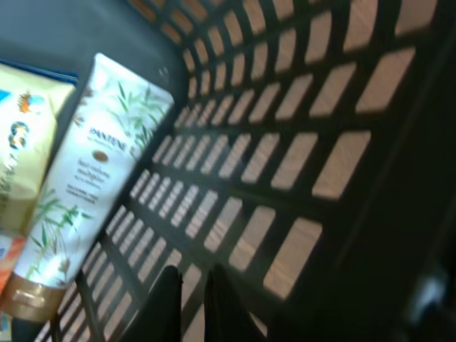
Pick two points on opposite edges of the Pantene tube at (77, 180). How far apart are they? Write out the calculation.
Real size ≈ 21.0 cm
Endpoints: (4, 310), (137, 75)
Size in the image = sqrt((137 - 4)^2 + (310 - 75)^2) = 270 px
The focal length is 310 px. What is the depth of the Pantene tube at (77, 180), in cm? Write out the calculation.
Depth = focal length * real size / size in the image = 310 * 21.0 / 270 = 24.1 cm
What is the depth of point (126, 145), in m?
0.25
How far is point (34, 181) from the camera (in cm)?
23.1
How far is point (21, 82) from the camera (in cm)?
22.8
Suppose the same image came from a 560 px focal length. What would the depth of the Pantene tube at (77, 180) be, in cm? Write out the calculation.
Depth = focal length * real size / size in the image = 560 * 21.0 / 270 = 43.6 cm
